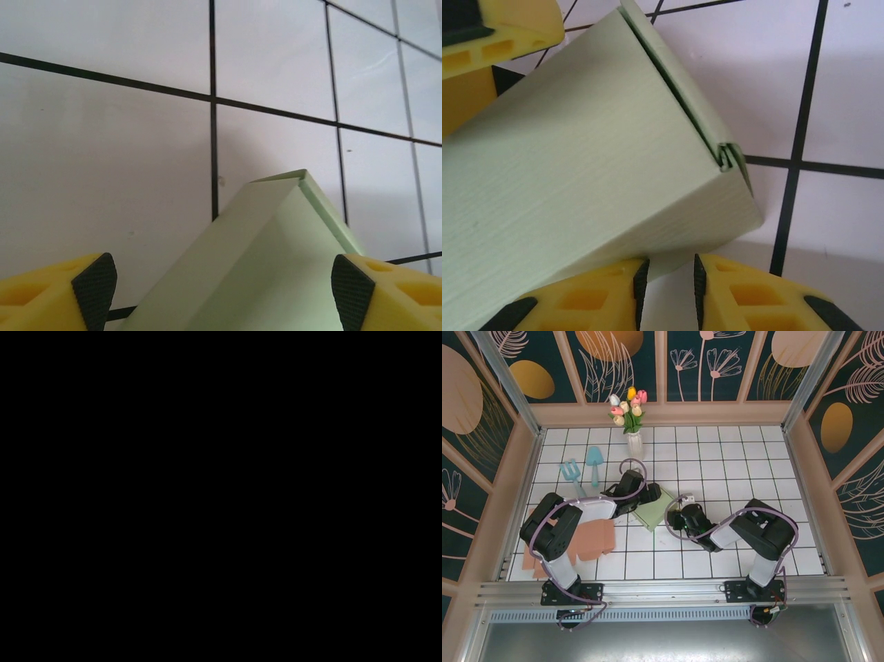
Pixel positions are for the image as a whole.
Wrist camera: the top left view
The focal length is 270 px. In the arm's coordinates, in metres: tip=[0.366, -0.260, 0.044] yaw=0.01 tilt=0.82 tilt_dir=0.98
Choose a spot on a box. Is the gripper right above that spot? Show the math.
Box: pixel (276, 235)
Going straight down, the gripper lands at: (210, 263)
Gap right in the image ≈ 0.020 m
Gap up in the image ≈ 0.010 m
Image right, in the arm's axes = (cos(yaw), sin(yaw)) = (cos(0.01), sin(0.01)) = (1.000, 0.010)
Image up, in the arm's axes = (-sin(yaw), cos(yaw)) = (-0.010, 1.000)
Move = gap right × image right + gap up × image up = 0.020 × (1.000, 0.010) + 0.010 × (-0.010, 1.000) = (0.020, 0.010) m
Goal = tip + move = (0.366, -0.260) + (0.020, 0.010) = (0.386, -0.250) m
Distance to move = √(0.020² + 0.010²) = 0.022 m
Lined up (within 0.02 m)? 0.022 ≥ 0.02, so no
